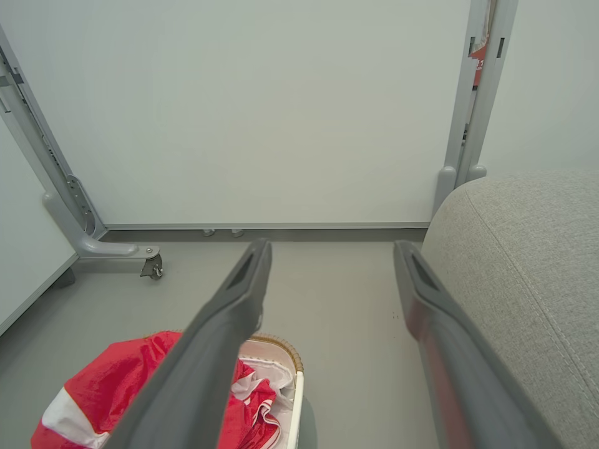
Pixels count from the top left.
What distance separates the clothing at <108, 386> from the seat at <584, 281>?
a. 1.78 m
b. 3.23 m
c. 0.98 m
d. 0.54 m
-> d
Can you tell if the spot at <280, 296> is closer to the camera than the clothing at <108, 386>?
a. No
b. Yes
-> a
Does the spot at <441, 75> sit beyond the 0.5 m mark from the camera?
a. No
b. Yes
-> b
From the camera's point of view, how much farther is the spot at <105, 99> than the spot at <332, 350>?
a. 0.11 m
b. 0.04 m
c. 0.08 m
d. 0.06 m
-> a
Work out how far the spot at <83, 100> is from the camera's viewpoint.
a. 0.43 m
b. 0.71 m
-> b
